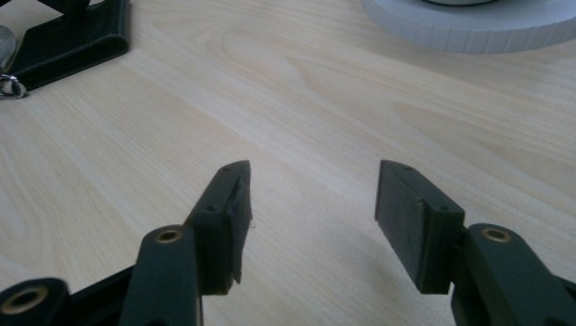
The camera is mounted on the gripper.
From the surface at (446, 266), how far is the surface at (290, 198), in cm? 8.9 cm
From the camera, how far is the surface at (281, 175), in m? 0.162 m
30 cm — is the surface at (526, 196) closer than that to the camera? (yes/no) Yes
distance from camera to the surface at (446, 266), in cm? 7.3 cm
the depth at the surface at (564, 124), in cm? 14.3 cm
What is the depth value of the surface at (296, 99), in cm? 19.0 cm
